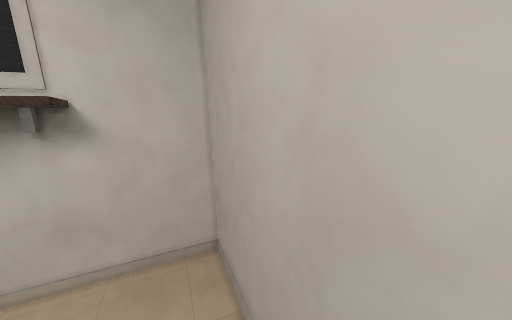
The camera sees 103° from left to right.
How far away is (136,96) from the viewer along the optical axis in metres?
1.584

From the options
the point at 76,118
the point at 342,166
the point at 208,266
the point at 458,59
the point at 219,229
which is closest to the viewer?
the point at 458,59

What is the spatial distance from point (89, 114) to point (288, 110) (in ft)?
5.176

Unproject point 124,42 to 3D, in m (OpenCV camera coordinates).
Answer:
(-0.966, -0.863, 1.500)

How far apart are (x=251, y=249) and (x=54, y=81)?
67.23 inches

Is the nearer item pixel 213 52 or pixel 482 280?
pixel 482 280

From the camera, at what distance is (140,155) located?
1.661 m

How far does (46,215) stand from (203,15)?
74.48 inches

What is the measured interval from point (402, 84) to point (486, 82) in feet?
0.318

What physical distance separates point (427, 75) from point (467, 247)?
0.242 meters

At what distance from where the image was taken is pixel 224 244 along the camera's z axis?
179.4 centimetres

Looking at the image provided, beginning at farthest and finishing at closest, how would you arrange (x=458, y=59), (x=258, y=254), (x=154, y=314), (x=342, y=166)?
(x=154, y=314)
(x=258, y=254)
(x=342, y=166)
(x=458, y=59)

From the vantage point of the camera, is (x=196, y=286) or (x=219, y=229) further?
(x=219, y=229)

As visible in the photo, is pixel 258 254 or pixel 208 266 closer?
pixel 258 254

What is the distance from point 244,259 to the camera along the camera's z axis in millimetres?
1264

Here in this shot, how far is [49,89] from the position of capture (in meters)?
1.381

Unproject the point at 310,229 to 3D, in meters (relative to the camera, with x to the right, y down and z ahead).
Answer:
(0.159, 0.202, 0.595)

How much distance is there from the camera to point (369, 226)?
16.12 inches

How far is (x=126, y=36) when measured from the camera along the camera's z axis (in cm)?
149.8

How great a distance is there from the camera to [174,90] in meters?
1.681

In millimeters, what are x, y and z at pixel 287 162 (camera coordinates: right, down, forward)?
(104, 8, 672)

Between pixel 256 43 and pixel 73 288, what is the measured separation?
2201mm

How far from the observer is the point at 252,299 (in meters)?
1.200
